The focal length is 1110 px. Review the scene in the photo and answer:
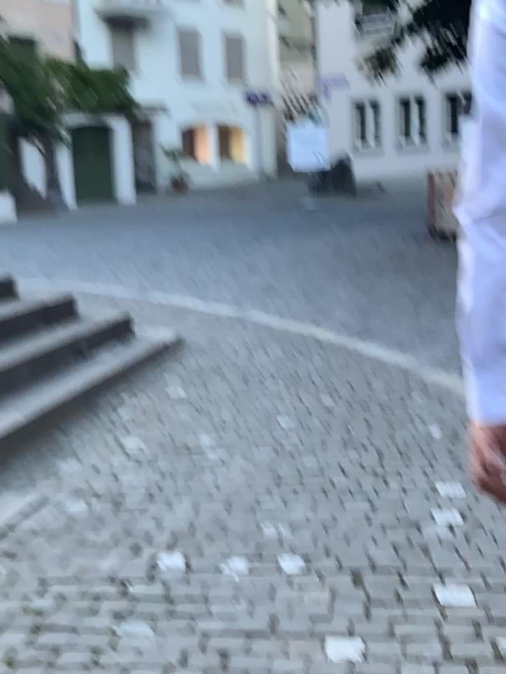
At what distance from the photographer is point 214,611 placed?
304 cm

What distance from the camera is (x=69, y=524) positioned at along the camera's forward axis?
3.78 meters

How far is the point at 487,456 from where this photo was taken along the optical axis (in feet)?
4.81

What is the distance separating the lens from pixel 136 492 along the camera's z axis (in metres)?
4.10

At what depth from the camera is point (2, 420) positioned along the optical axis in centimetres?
470

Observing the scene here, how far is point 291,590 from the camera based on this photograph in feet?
10.4

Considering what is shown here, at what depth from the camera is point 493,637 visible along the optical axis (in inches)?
112

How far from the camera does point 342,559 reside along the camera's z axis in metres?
3.39
